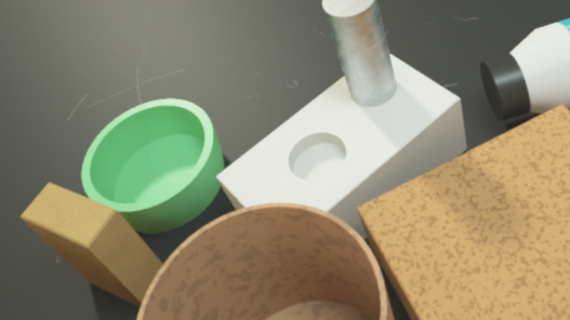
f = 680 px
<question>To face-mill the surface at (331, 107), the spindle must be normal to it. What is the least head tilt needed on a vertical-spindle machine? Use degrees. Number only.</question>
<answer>0</answer>
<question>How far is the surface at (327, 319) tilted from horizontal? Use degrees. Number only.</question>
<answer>0</answer>
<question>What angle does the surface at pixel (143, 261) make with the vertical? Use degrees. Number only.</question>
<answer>0</answer>
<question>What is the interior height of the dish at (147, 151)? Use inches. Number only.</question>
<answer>0.9</answer>
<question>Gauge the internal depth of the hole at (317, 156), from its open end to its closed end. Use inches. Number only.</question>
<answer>0.3</answer>
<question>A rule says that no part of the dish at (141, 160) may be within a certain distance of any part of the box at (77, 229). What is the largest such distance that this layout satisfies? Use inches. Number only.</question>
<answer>0.4</answer>
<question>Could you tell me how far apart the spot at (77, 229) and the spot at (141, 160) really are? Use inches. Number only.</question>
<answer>3.9</answer>
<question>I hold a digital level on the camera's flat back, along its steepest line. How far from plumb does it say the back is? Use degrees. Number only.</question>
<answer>50</answer>
